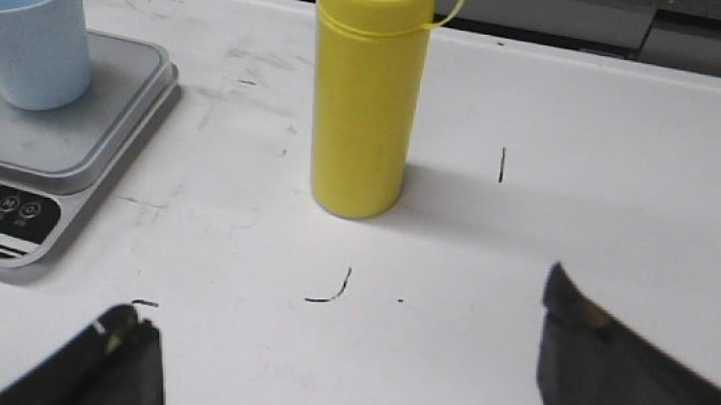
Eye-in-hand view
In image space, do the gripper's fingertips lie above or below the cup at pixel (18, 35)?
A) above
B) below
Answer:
B
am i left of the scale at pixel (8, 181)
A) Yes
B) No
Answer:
B
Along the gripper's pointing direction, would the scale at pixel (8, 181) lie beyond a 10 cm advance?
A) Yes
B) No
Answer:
A
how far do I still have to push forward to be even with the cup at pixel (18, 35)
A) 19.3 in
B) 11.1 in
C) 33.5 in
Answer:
B
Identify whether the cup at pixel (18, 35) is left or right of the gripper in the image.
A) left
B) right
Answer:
A
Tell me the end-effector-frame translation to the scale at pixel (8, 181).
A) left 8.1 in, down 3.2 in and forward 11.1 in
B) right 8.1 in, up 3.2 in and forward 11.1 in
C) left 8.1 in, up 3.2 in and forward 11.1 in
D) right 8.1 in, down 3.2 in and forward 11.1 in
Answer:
A
